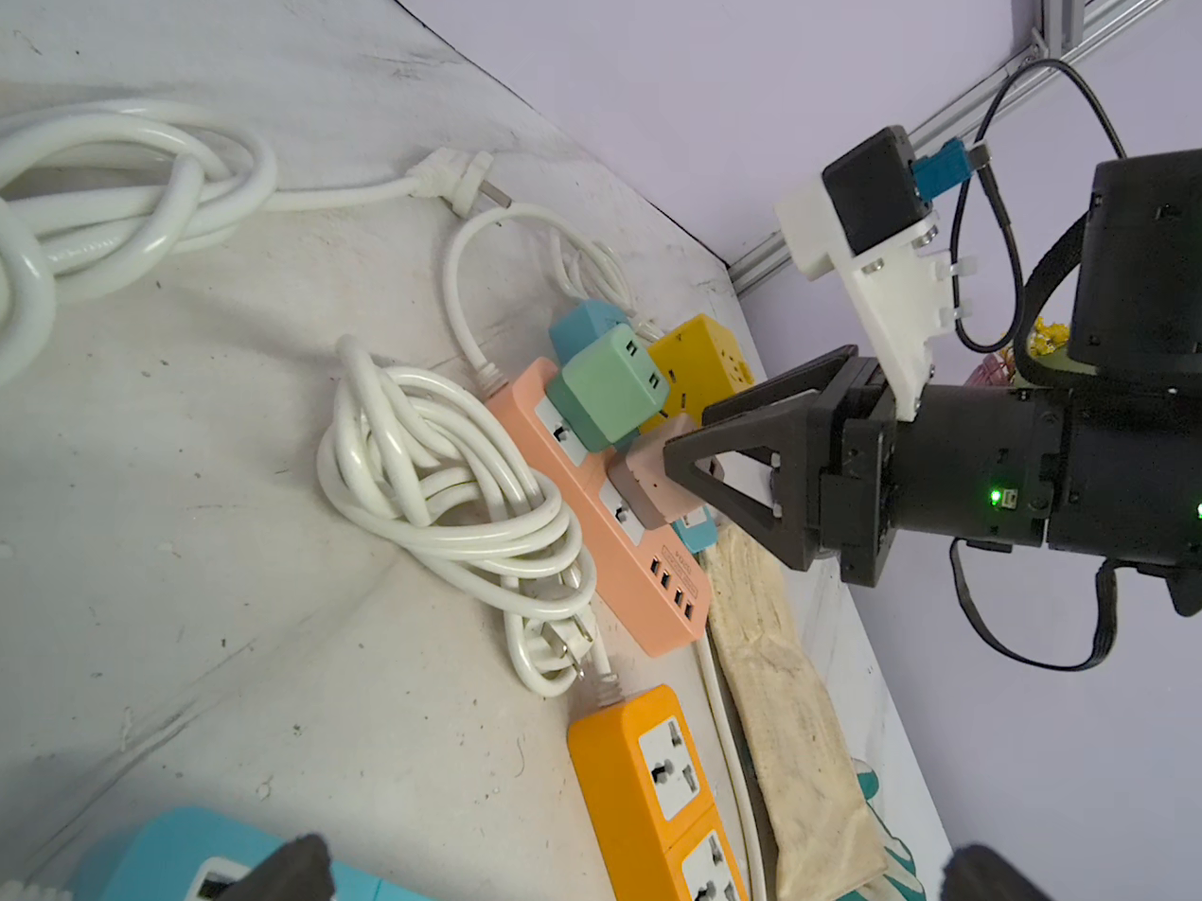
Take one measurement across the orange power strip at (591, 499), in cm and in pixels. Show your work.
True size ≈ 15.5 cm
Endpoints: (509, 385), (693, 641)
Size in the image = √((693 − 509)² + (641 − 385)²) = 315 px
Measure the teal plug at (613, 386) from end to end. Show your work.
True size ≈ 5.2 cm
Endpoints: (564, 422), (652, 358)
Size in the image = √((652 − 564)² + (422 − 358)²) = 109 px
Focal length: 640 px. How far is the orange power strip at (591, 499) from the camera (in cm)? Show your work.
Depth = focal length × true size / size in the image = 640 × 15.5 / 315 = 31.5 cm
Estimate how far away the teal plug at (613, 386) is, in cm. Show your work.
Depth = focal length × true size / size in the image = 640 × 5.2 / 109 = 30.5 cm
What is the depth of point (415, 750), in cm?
22.1
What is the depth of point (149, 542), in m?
0.180
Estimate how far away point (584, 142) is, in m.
0.550
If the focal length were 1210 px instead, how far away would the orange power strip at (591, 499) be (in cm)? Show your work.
Depth = focal length × true size / size in the image = 1210 × 15.5 / 315 = 59.5 cm
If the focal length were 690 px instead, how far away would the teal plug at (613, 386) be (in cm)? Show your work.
Depth = focal length × true size / size in the image = 690 × 5.2 / 109 = 32.9 cm
